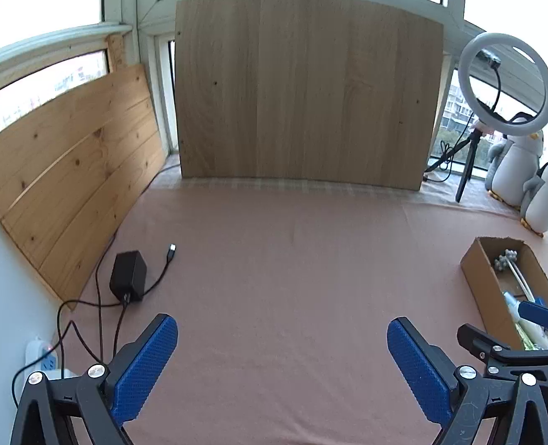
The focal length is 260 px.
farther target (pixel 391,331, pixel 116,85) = pixel 116,85
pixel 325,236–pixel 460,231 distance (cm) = 30.6
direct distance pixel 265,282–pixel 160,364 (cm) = 26.7
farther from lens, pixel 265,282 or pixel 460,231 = pixel 460,231
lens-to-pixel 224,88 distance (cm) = 45.4
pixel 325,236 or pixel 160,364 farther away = pixel 325,236
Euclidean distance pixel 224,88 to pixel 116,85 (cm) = 22.3
